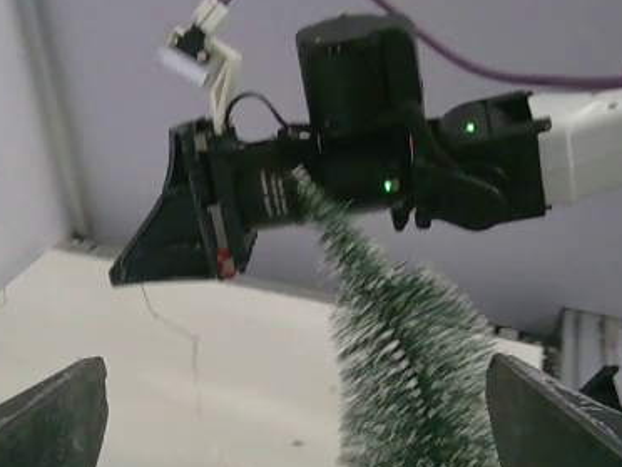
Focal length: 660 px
Prompt: Is pixel column 525, row 205 more than 20 cm from where the picture was taken?
(A) No (B) Yes
Response: (B) Yes

Prompt: quick q: pixel column 477, row 427 farther from cam than pixel column 542, row 29?
(A) No (B) Yes
Response: (A) No

Prompt: What distance is pixel column 134, row 44 from the camera at?
(A) 86.3 cm (B) 25.3 cm (C) 13.7 cm (D) 46.7 cm
Response: (A) 86.3 cm

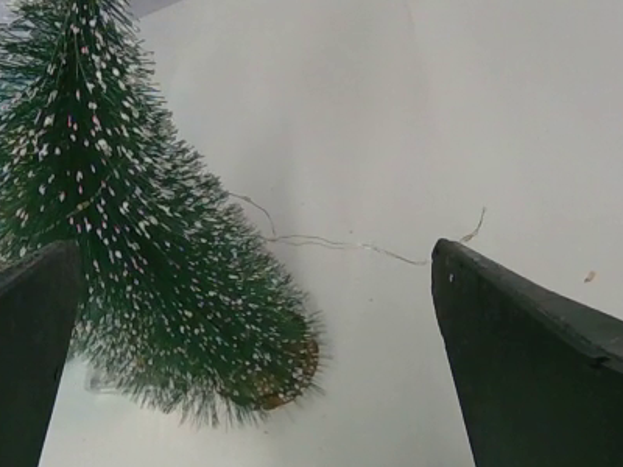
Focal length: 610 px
Prompt: Is pixel column 369, row 153 more than 110 cm from where the picture was taken?
(A) No (B) Yes
Response: (A) No

Prompt: quick q: pixel column 95, row 242 farther from cam than pixel column 379, row 399?
(A) Yes (B) No
Response: (B) No

Prompt: What distance is pixel column 382, row 119 from the camera at?
(A) 99.1 cm (B) 310.6 cm (C) 56.0 cm (D) 175.4 cm
Response: (C) 56.0 cm

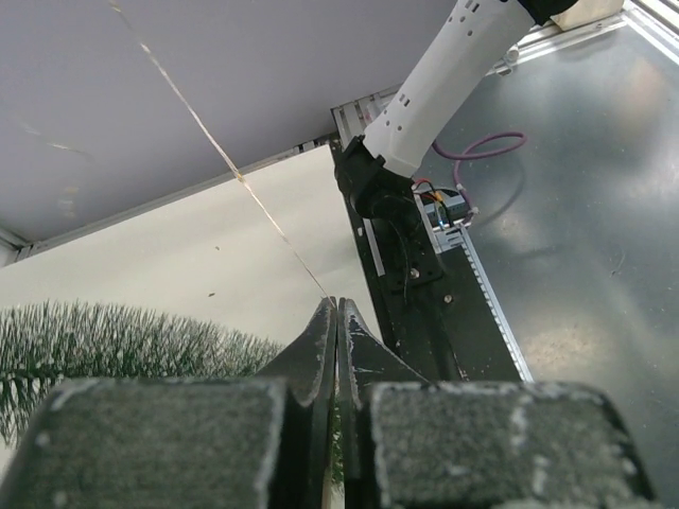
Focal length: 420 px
Prompt: Is pixel column 396, row 422 more than 1.4 cm from where the picture was taken?
(A) Yes (B) No
Response: (A) Yes

Prompt: quick q: pixel column 177, row 136 farther from cam than pixel column 465, row 448?
(A) No (B) Yes
Response: (B) Yes

Prompt: What distance is pixel column 316, row 485 from the camera at?
(A) 6.5 cm (B) 11.1 cm
Response: (A) 6.5 cm

